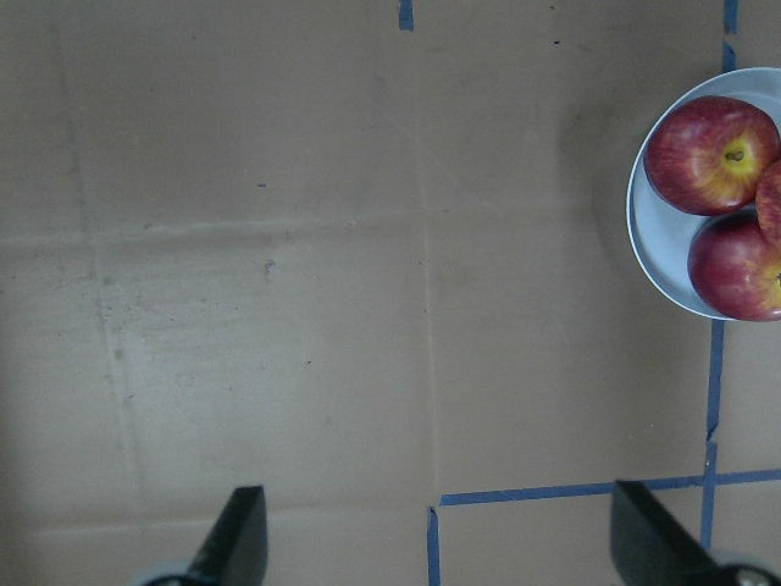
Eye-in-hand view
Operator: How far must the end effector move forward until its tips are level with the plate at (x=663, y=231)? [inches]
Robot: The plate at (x=663, y=231): 10.6 inches.
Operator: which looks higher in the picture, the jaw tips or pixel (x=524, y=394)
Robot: In the picture, pixel (x=524, y=394) appears higher than the jaw tips.
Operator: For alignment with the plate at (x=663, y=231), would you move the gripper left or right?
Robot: My answer: right.
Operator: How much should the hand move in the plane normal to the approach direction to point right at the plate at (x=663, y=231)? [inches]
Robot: Move 7.3 inches to the right and 3.0 inches up.
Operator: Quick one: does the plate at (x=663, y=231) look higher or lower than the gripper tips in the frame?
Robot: In the frame, the plate at (x=663, y=231) appears higher than the gripper tips.
